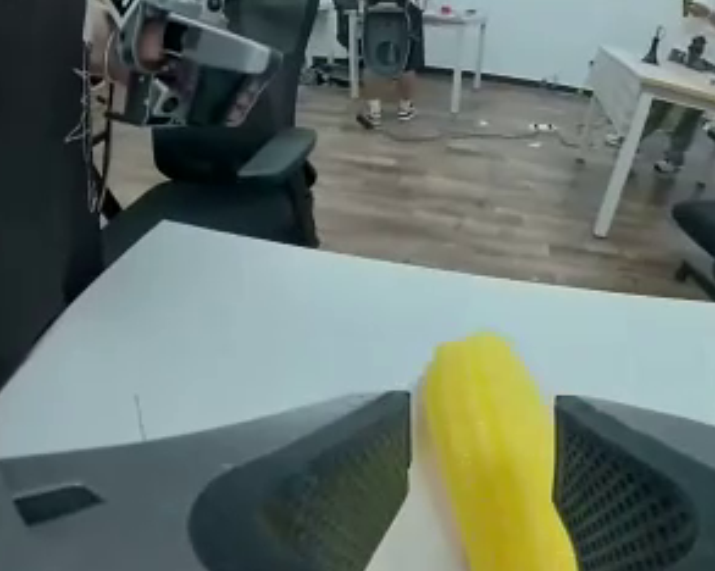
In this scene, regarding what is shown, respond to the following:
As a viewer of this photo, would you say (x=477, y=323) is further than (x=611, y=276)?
No

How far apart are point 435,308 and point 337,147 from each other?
2.255m

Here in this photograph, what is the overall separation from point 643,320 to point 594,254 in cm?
140.7

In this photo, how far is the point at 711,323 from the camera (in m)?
0.202

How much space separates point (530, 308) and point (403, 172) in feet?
6.275

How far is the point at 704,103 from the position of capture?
0.849m

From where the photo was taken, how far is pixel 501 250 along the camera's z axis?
1.462m

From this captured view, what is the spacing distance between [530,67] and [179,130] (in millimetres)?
3769

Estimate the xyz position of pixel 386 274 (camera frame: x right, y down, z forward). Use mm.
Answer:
(22, -8, 285)

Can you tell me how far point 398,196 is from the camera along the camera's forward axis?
6.049ft

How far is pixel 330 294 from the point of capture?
0.275 m

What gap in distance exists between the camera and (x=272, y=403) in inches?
8.52

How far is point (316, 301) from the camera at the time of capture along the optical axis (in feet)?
0.894

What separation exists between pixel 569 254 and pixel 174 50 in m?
1.525

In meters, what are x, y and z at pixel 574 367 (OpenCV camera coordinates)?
(0.129, 0.055, 0.202)

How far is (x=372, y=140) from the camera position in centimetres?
238.7

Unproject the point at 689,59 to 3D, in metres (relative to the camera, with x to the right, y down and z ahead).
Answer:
(1.769, -1.219, 1.242)

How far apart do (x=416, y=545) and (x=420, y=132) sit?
2.601 meters

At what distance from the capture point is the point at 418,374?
219mm

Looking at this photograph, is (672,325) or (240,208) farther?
(240,208)

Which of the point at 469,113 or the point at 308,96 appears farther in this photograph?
the point at 308,96

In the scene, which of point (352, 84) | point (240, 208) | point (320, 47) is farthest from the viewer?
point (320, 47)

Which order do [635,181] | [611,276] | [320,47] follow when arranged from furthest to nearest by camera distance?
[320,47] > [635,181] > [611,276]
